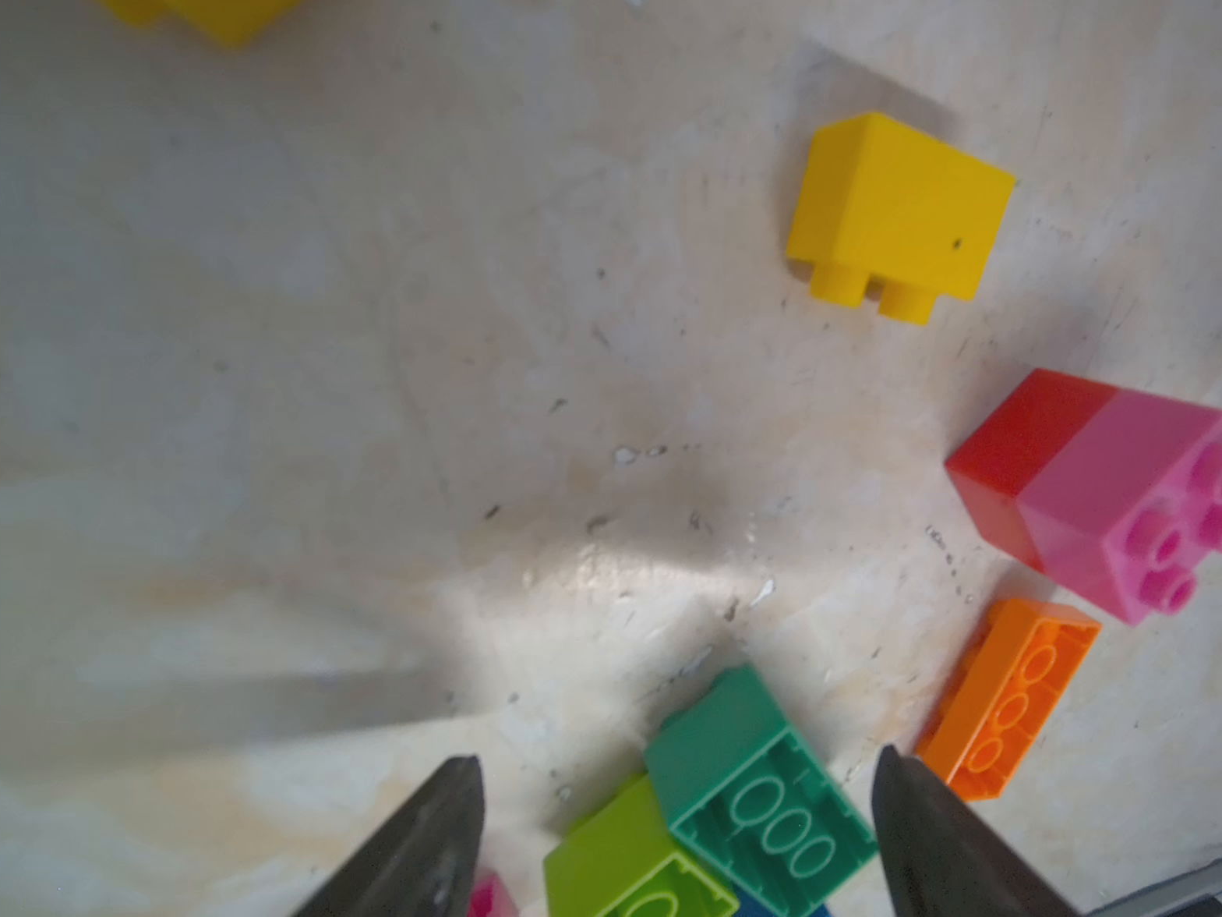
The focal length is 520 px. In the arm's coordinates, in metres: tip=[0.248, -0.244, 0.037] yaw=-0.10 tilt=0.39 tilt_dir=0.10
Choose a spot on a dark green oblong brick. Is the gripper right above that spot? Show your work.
Dark green oblong brick: pixel (753, 784)
Where the gripper would land: (629, 685)
Offset right in the image ≈ 0.020 m
Offset up in the image ≈ -0.014 m
Image right, in the arm's axes = (cos(yaw), sin(yaw)) = (cos(-0.10), sin(-0.10)) = (0.995, -0.100)
Image up, in the arm's axes = (-sin(yaw), cos(yaw)) = (0.100, 0.995)
Move = offset right × image right + offset up × image up = 0.020 × (0.995, -0.100) + (-0.014) × (0.100, 0.995) = (0.019, -0.016) m
Target = tip + move = (0.248, -0.244) + (0.019, -0.016) = (0.267, -0.260) m
Length of the move = √(0.019² + (-0.016)²) = 0.025 m
Lined up (within 0.02 m)? 0.025 ≥ 0.02, so no
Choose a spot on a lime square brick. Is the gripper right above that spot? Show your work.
Lime square brick: pixel (623, 858)
Where the gripper would land: (629, 685)
Offset right in the image ≈ -0.007 m
Offset up in the image ≈ -0.033 m
Image right, in the arm's axes = (cos(yaw), sin(yaw)) = (cos(-0.10), sin(-0.10)) = (0.995, -0.100)
Image up, in the arm's axes = (-sin(yaw), cos(yaw)) = (0.100, 0.995)
Move = offset right × image right + offset up × image up = -0.007 × (0.995, -0.100) + (-0.033) × (0.100, 0.995) = (-0.010, -0.032) m
Target = tip + move = (0.248, -0.244) + (-0.010, -0.032) = (0.238, -0.276) m
Length of the move = √((-0.010)² + (-0.032)²) = 0.034 m
Lined up (within 0.02 m)? 0.034 ≥ 0.02, so no
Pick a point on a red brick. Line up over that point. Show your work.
Red brick: pixel (1008, 443)
Where the gripper would land: (629, 685)
Offset right in the image ≈ 0.087 m
Offset up in the image ≈ 0.045 m
Image right, in the arm's axes = (cos(yaw), sin(yaw)) = (cos(-0.10), sin(-0.10)) = (0.995, -0.100)
Image up, in the arm's axes = (-sin(yaw), cos(yaw)) = (0.100, 0.995)
Move = offset right × image right + offset up × image up = 0.087 × (0.995, -0.100) + 0.045 × (0.100, 0.995) = (0.091, 0.036) m
Target = tip + move = (0.248, -0.244) + (0.091, 0.036) = (0.339, -0.208) m
Length of the move = √(0.091² + 0.036²) = 0.098 m
Lined up before moving (within 0.02 m)? 0.098 ≥ 0.02, so no
